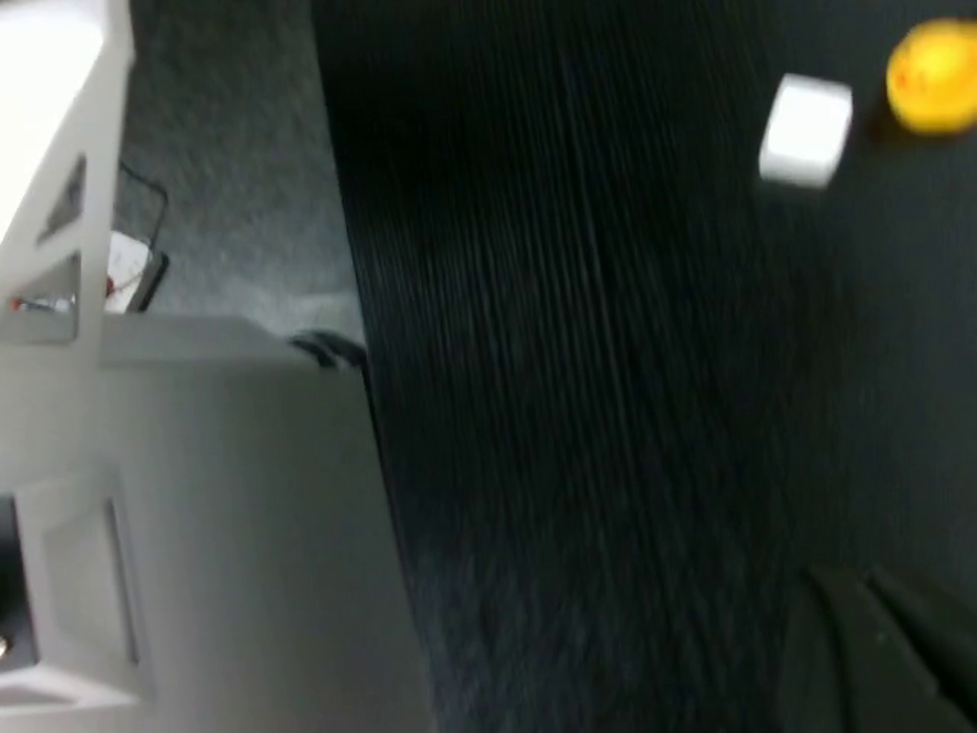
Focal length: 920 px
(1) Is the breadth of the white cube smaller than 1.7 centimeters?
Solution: no
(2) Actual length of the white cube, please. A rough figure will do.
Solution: The longest measurement of the white cube is around 6 centimeters.
